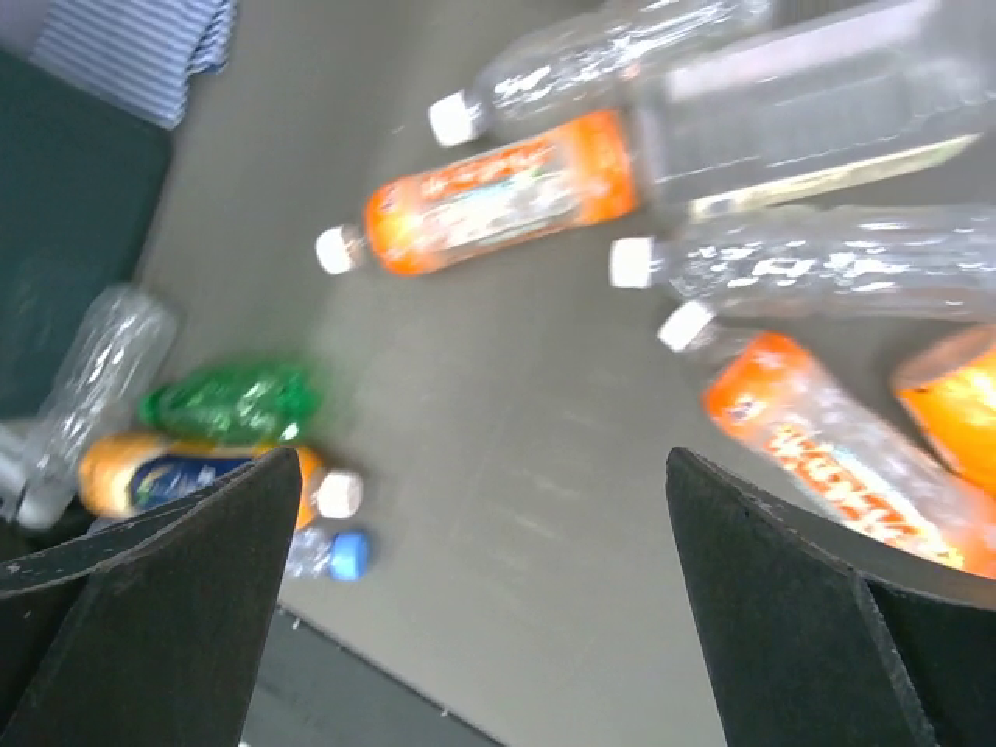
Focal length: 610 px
Asked which side of the orange bottle at column 551, row 182 the green plastic bottle at column 229, row 403 is on, which answer would be the truth, right or left? Return JSON. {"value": "left"}
A tool is carried from the orange bottle at column 551, row 182 straight over to the green plastic bottle at column 229, row 403. Does it head right or left in the picture? Return JSON. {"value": "left"}
